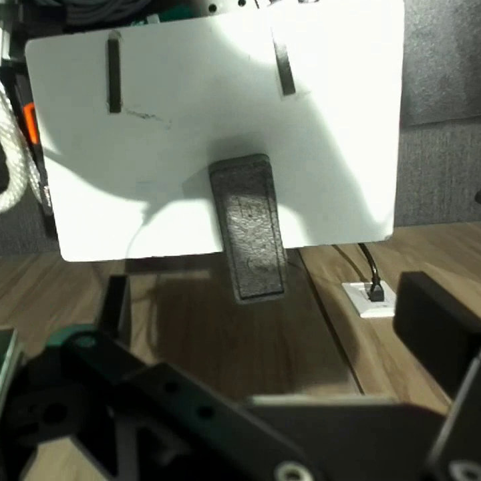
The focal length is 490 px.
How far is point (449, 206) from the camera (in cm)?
125.8
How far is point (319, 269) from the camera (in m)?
1.074
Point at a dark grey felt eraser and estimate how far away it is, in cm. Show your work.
Pixel: (242, 176)
Edges: (237, 157), (263, 300)
Span in the image = √((263 − 237)² + (300 − 157)²) = 145 px
True span ≈ 12.3 cm
Depth = focal length × true span ÷ span in the image = 490 × 12.3 ÷ 145 = 41.6 cm
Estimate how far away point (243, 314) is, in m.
0.909
